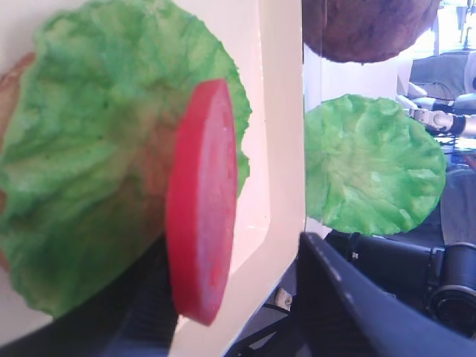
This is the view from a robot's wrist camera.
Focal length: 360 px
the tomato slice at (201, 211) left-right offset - left: 1.1 centimetres
